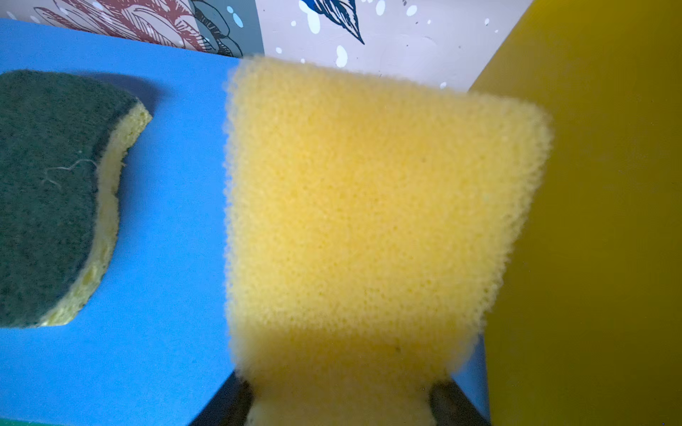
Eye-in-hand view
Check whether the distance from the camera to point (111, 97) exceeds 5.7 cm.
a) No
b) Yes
b
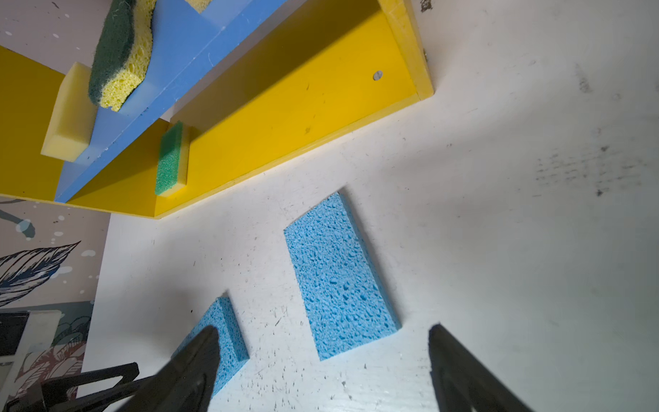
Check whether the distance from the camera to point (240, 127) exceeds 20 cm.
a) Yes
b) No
a
